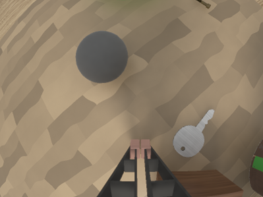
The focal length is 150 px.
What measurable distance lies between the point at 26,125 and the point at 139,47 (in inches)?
6.11

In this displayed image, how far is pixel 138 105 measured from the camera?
127mm

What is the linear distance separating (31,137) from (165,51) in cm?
17.2

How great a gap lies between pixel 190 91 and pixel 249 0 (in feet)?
0.565

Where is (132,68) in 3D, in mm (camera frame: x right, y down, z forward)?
(1, -28, 132)

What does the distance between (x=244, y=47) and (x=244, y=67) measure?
25 mm

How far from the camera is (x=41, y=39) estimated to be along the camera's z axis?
154 mm

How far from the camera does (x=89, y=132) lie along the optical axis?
129mm

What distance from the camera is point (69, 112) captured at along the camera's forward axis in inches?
5.31

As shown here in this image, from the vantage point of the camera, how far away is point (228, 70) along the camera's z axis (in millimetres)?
119

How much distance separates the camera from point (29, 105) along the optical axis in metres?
0.143

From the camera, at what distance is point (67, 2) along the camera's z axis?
15.8cm

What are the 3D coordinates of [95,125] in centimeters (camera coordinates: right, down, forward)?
(-3.2, 2.5, 12.9)

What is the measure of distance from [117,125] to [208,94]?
8.6 cm

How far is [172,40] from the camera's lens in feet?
0.428

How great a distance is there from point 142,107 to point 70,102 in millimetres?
71

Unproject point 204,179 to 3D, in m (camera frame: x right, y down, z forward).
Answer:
(0.055, 0.063, 0.091)

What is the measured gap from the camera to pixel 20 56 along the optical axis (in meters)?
0.157
